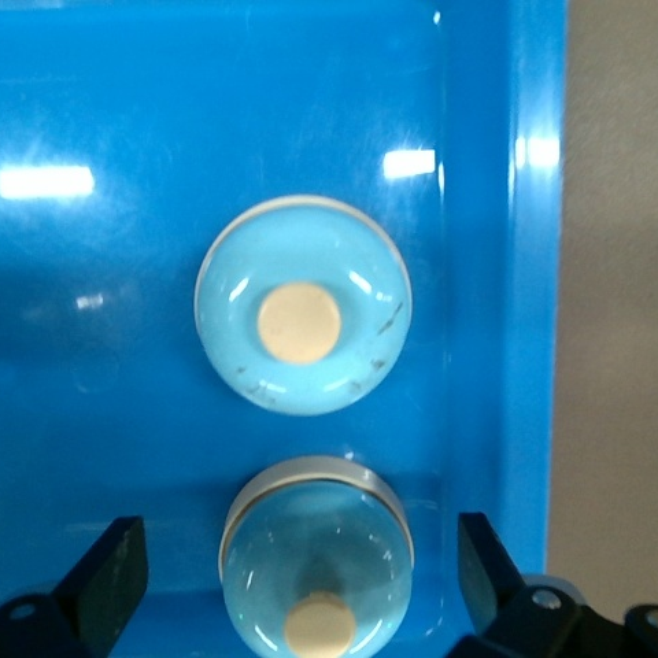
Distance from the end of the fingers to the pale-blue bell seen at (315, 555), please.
17 mm

